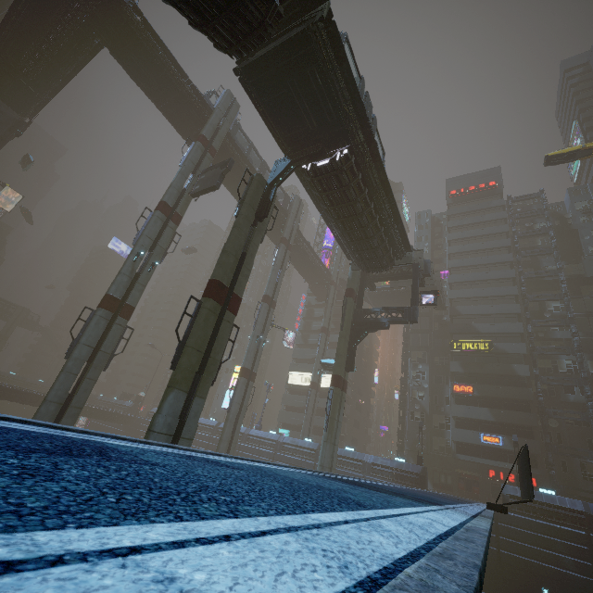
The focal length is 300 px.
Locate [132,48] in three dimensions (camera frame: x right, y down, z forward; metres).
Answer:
(-15.04, -22.66, 27.11)

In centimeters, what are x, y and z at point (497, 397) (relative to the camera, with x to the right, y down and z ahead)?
(2577, 1292, 3809)

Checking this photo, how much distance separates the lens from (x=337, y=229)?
909 inches

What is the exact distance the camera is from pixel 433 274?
1505 inches

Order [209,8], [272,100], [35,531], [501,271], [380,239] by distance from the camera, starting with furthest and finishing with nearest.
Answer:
[501,271] > [380,239] > [272,100] > [209,8] > [35,531]

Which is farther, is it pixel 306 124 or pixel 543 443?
pixel 543 443

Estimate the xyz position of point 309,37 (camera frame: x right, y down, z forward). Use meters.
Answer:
(0.58, -11.96, 13.70)

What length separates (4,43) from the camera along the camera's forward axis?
29.3 metres

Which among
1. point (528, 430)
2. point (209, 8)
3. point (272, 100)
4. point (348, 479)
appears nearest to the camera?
point (348, 479)

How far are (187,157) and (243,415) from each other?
2576 cm

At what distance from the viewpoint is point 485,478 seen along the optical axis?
37000mm

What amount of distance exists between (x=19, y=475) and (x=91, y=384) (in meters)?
21.9

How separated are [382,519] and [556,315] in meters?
53.0

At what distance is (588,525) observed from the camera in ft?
77.0

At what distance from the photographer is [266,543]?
1.35 m

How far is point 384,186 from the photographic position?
820 inches

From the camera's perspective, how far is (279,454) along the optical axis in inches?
1508

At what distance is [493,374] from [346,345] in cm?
2520

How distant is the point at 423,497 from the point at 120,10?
128 feet

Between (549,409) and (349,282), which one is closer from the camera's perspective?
(349,282)

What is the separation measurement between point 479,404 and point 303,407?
27418 mm

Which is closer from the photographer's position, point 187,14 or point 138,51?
point 187,14

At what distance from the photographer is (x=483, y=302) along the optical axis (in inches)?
1775
